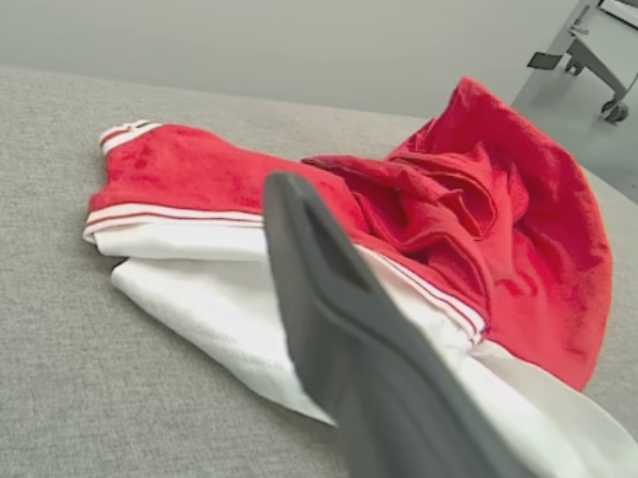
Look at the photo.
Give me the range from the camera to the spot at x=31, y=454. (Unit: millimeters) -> 215
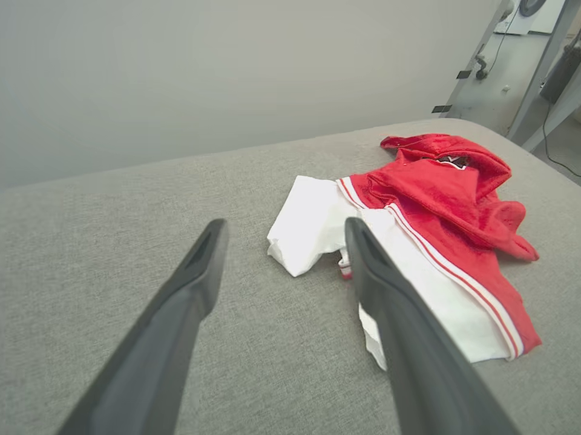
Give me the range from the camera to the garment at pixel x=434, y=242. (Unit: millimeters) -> 283
